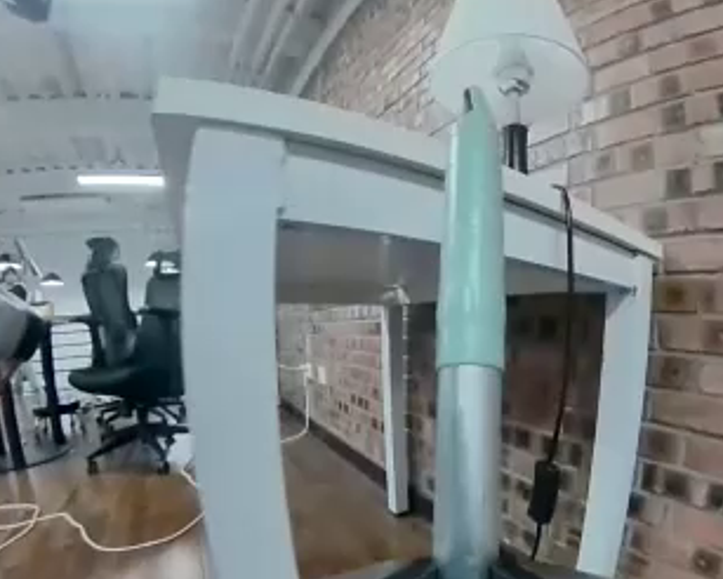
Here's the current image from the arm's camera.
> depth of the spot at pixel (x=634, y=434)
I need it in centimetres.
37.4 centimeters
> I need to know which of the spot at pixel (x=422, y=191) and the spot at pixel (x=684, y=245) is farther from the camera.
the spot at pixel (x=684, y=245)
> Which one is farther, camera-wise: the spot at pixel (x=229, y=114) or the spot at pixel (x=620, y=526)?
the spot at pixel (x=620, y=526)
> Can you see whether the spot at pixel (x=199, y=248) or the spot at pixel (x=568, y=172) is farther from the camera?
the spot at pixel (x=568, y=172)
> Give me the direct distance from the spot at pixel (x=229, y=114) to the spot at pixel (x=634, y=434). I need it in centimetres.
56.9 centimeters
